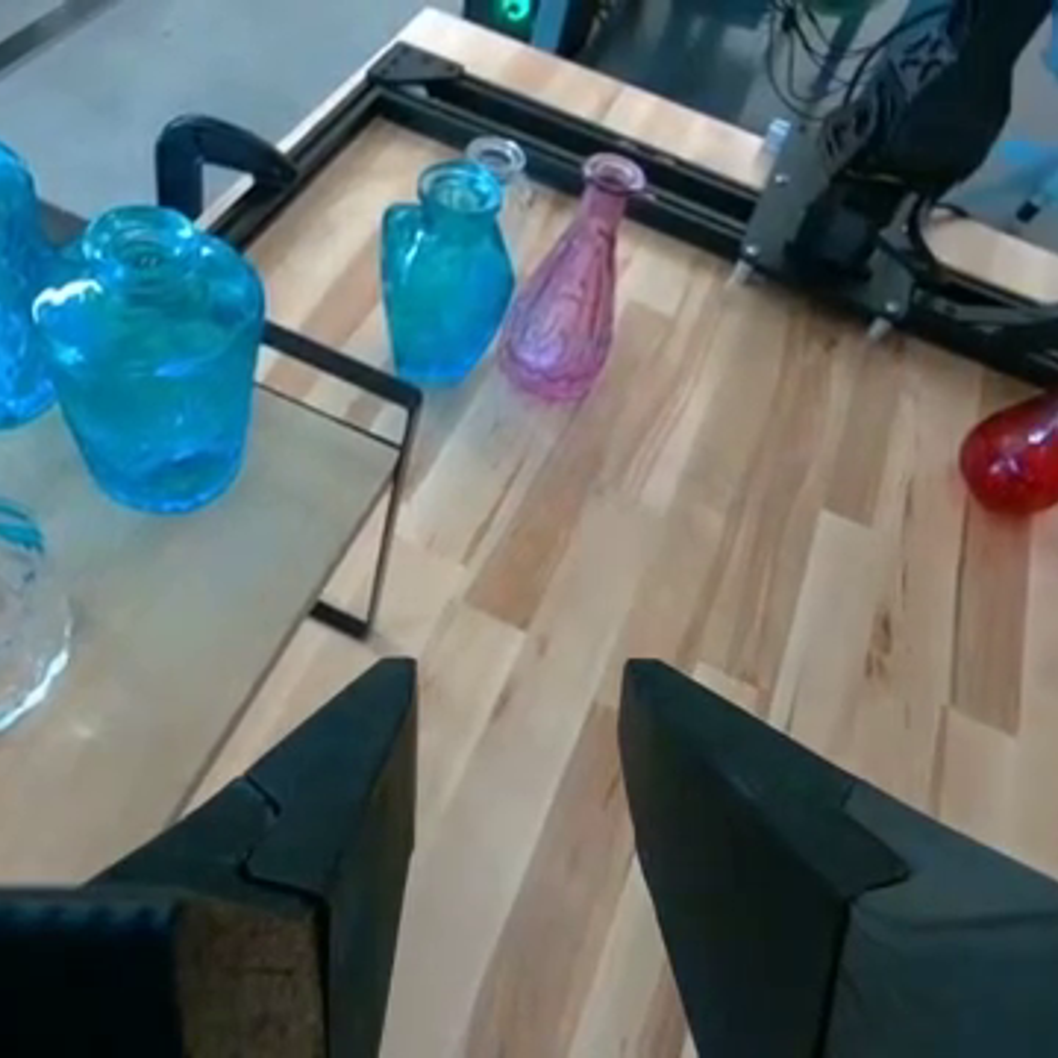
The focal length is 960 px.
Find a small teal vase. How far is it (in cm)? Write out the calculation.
Position in the image: (445, 248)
Edge pixels: (448, 163), (448, 383)
Size in the image = 383 − 163 = 220 px
True size ≈ 12.7 cm
Distance from the camera = focal length × true size ÷ size in the image = 960 × 12.7 ÷ 220 = 55.4 cm
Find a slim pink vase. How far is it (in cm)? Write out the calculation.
Position in the image: (553, 339)
Edge pixels: (535, 395), (624, 159)
Size in the image = √((624 − 535)² + (395 − 159)²) = 252 px
True size ≈ 14.9 cm
Distance from the camera = focal length × true size ÷ size in the image = 960 × 14.9 ÷ 252 = 56.8 cm
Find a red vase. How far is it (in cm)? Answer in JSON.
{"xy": [1024, 445], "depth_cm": 58.1}
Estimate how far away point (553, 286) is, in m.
0.561
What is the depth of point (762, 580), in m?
0.548
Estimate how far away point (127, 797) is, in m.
0.277
